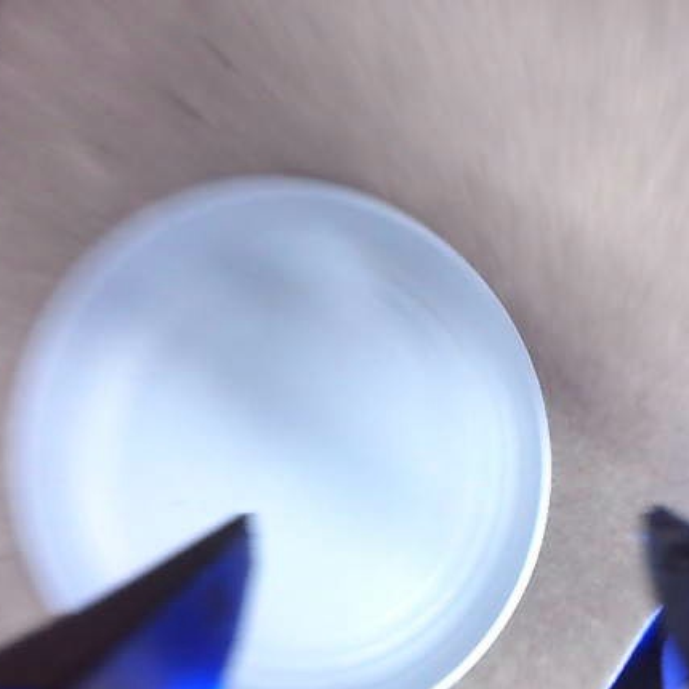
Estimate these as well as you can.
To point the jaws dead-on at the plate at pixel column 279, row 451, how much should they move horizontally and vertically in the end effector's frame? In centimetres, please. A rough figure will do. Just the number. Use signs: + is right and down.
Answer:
[-7, 5]
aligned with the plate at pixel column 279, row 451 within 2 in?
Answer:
No.
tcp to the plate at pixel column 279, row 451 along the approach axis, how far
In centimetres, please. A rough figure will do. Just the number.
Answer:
15
